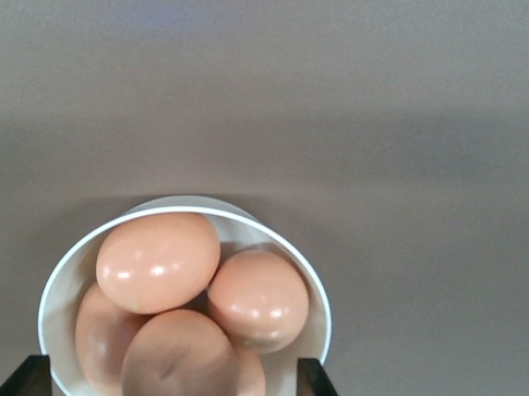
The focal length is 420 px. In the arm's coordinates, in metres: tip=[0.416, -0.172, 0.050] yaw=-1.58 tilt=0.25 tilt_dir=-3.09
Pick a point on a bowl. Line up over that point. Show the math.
Bowl: pixel (240, 232)
Spot straight below the gripper: (177, 367)
Gap right in the image ~ 0.028 m
Gap up in the image ~ 0.038 m
Image right, in the arm's axes = (cos(yaw), sin(yaw)) = (cos(-1.58), sin(-1.58)) = (-0.009, -1.000)
Image up, in the arm's axes = (-sin(yaw), cos(yaw)) = (1.000, -0.009)
Move = gap right * image right + gap up * image up = 0.028 * (-0.009, -1.000) + 0.038 * (1.000, -0.009) = (0.038, -0.028) m
Target = tip + move = (0.416, -0.172) + (0.038, -0.028) = (0.454, -0.200) m
Length of the move = sqrt(0.038**2 + (-0.028)**2) = 0.047 m
Lined up already (within 0.02 m)? 0.047 >= 0.02, so no
